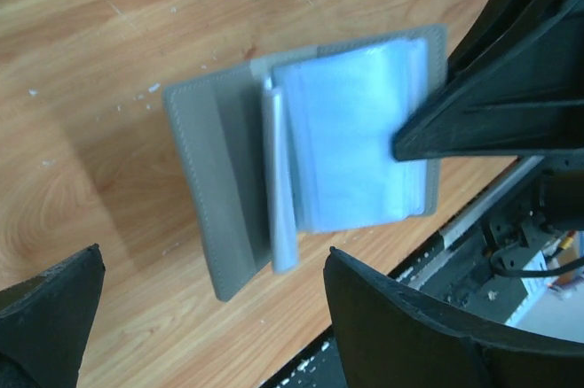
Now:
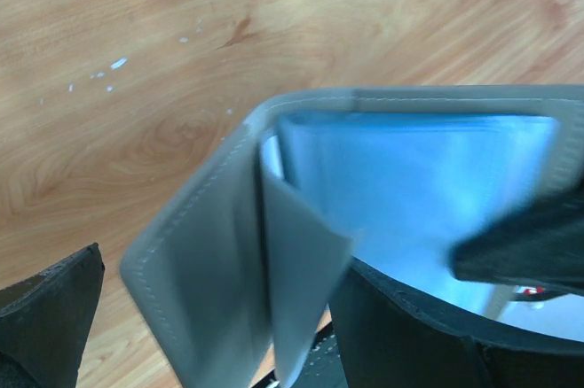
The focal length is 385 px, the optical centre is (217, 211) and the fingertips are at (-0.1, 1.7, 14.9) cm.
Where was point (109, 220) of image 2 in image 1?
[151, 211]
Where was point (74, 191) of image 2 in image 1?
[124, 188]
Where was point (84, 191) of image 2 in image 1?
[132, 188]
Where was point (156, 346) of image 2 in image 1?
[197, 321]
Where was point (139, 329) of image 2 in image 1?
[181, 306]
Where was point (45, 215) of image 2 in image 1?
[102, 208]
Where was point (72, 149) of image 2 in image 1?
[121, 155]
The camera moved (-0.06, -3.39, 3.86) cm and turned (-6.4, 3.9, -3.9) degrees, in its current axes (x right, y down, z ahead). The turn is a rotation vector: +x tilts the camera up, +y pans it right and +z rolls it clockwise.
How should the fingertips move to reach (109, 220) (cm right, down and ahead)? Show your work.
Match in image 1: (151, 211)
Lens distortion: small
Without the rotation = (151, 211) rotated by (6.4, -3.9, 3.9) degrees = (125, 162)
Shift in y = 162 − 220 = -58 px
Pixels from centre = 162 − 211 = -49 px
Depth = (focal length × move down − pixels from centre × move ahead) ÷ shift = (385 × (-3.39) − (-49) × 3.86) ÷ (-58) = (-1305.15 − (-189.14)) ÷ (-58) = -1116.01 ÷ (-58) = 19.2 cm
Right of the camera = (x − centre x) × depth ÷ focal length = (109 − 217) × 19.2 ÷ 385 = -5.4 cm
Down from the camera = (y − centre y) × depth ÷ focal length = (220 − 211) × 19.2 ÷ 385 = 0.4 cm
Offset = (right, down, depth) − fingertips = (-5.4, 0.4, 19.2) − (-0.1, 1.7, 14.9) = (-5.3, -1.3, 4.3) cm
Between the fingers? no
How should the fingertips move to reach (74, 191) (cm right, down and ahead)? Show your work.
Match in image 1: (124, 188)
Lens distortion: small
Without the rotation = (124, 188) rotated by (6.4, -3.9, 3.9) degrees = (98, 136)
Shift in y = 136 − 191 = -55 px
Pixels from centre = 136 − 211 = -75 px
Depth = (focal length × move down − pixels from centre × move ahead) ÷ shift = (385 × (-3.39) − (-75) × 3.86) ÷ (-55) = (-1305.15 − (-289.5)) ÷ (-55) = -1015.65 ÷ (-55) = 18.5 cm
Right of the camera = (x − centre x) × depth ÷ focal length = (74 − 217) × 18.5 ÷ 385 = -6.9 cm
Down from the camera = (y − centre y) × depth ÷ focal length = (191 − 211) × 18.5 ÷ 385 = -1.0 cm
Offset = (right, down, depth) − fingertips = (-6.9, -1.0, 18.5) − (-0.1, 1.7, 14.9) = (-6.8, -2.7, 3.6) cm
Between the fingers? no
